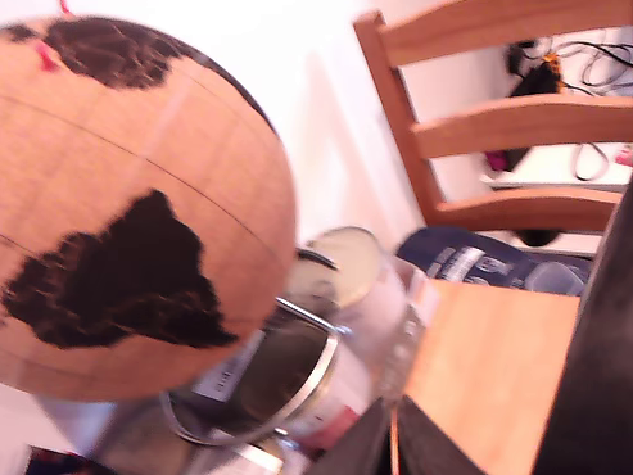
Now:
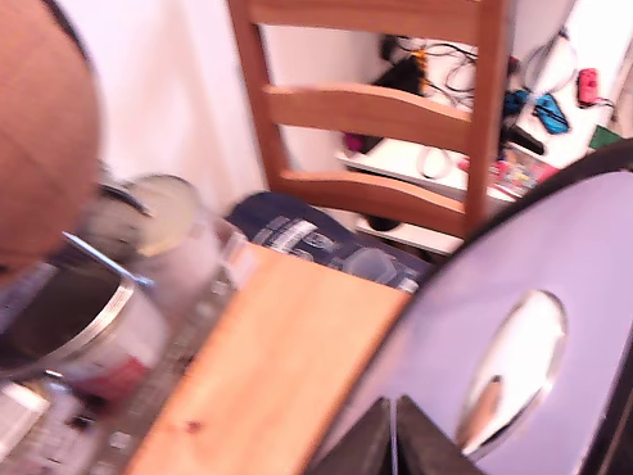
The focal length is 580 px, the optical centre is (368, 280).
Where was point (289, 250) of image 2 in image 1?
[463, 280]
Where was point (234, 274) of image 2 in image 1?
[420, 311]
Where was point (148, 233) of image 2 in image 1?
[339, 285]
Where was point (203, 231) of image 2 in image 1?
[388, 274]
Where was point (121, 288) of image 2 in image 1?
[330, 340]
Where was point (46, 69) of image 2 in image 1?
[248, 145]
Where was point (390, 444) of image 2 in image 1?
on the gripper
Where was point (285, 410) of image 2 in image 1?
[503, 444]
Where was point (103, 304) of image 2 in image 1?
[316, 359]
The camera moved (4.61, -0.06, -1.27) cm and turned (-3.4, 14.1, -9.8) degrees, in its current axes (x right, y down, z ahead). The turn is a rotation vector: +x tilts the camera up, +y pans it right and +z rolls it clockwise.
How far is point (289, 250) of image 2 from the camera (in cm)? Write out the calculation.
In image 1: (463, 280)
Lens distortion: small
Corrected for the turn = (463, 280) rotated by (3.4, -14.1, 9.8) degrees = (322, 250)
Shift in x = 322 - 289 = 33 px
Pixels from centre = 322 - 368 = -46 px
Depth = (focal length · move right - pixels from centre · move ahead) / shift = (580 · 4.61 - (-46) · (-1.27)) / 33 = (2673.8 - 58.42) / 33 = 2615.38 / 33 = 79.3 cm
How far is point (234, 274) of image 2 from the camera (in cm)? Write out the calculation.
In image 1: (420, 311)
Lens distortion: small
Corrected for the turn = (420, 311) rotated by (3.4, -14.1, 9.8) degrees = (274, 273)
Shift in x = 274 - 234 = 40 px
Pixels from centre = 274 - 368 = -94 px
Depth = (focal length · move right - pixels from centre · move ahead) / shift = (580 · 4.61 - (-94) · (-1.27)) / 40 = (2673.8 - 119.38) / 40 = 2554.42 / 40 = 63.9 cm
